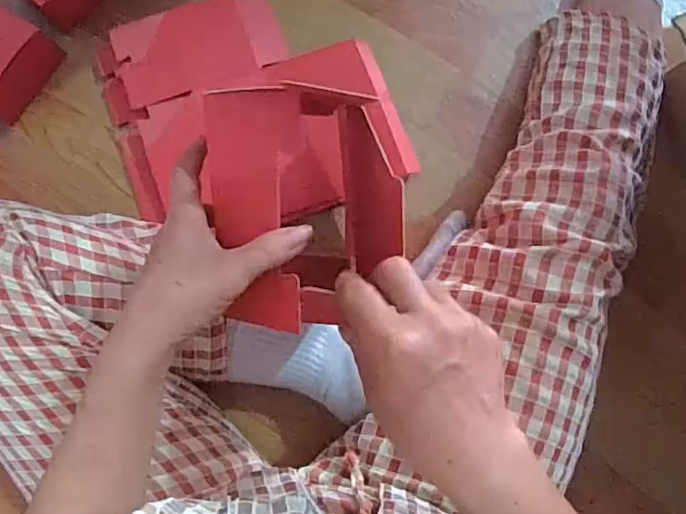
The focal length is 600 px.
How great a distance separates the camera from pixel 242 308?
37.4cm

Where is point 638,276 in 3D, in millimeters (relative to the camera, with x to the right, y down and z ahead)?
(344, 10, 628)

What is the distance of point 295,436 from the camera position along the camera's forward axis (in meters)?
0.554

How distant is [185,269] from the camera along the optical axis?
0.335m

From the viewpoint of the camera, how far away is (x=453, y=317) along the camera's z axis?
0.973ft

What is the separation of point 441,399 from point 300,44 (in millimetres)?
433

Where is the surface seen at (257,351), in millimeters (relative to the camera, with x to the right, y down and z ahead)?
(-73, 81, 501)

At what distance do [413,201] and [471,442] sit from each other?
1.089ft

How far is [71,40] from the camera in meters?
0.581

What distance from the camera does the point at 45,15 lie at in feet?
1.882

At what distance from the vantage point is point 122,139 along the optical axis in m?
0.569

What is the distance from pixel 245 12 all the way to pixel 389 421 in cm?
45.9

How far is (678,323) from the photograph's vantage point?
60.4 centimetres

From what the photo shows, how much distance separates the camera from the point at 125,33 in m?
0.563

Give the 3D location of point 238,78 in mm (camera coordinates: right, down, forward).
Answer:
(-98, -181, 569)
